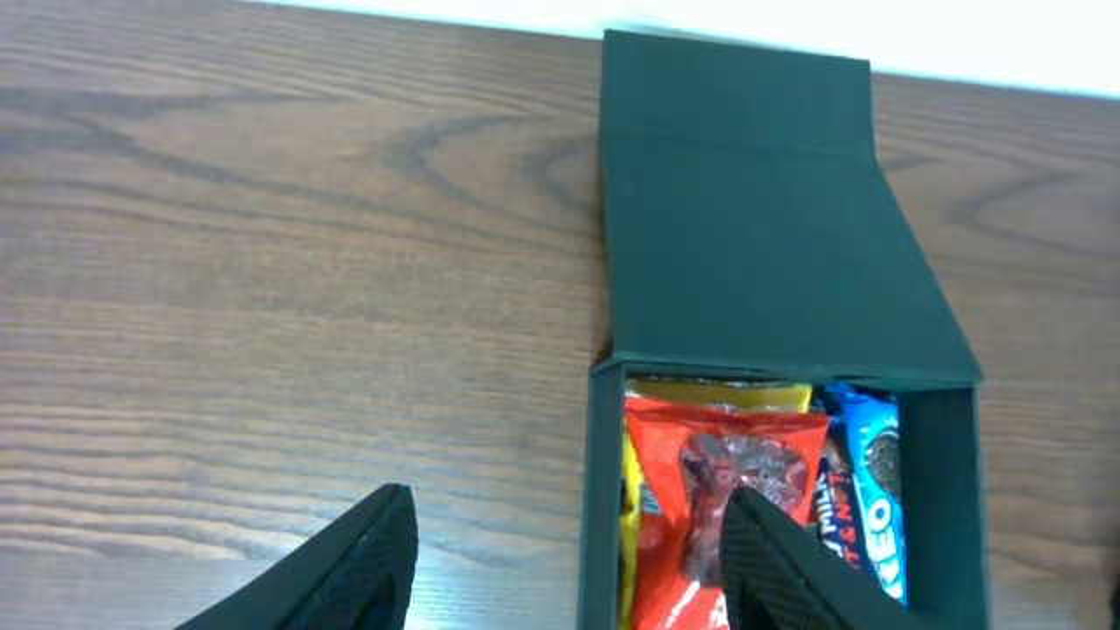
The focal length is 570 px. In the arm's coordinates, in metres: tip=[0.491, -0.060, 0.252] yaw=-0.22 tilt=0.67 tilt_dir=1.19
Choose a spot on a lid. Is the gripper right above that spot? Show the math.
Lid: at (772, 277)
Spot straight below the gripper: (511, 454)
Gap right in the image ≈ 0.143 m
Gap up in the image ≈ 0.101 m
Image right, in the arm's axes = (cos(yaw), sin(yaw)) = (cos(-0.22), sin(-0.22)) = (0.976, -0.218)
Image up, in the arm's axes = (-sin(yaw), cos(yaw)) = (0.218, 0.976)
Move = gap right × image right + gap up × image up = 0.143 × (0.976, -0.218) + 0.101 × (0.218, 0.976) = (0.162, 0.067) m
New position = tip + move = (0.491, -0.060) + (0.162, 0.067) = (0.653, 0.007) m
Length of the move = √(0.162² + 0.067²) = 0.175 m
Lined up (within 0.02 m)? 0.175 ≥ 0.02, so no
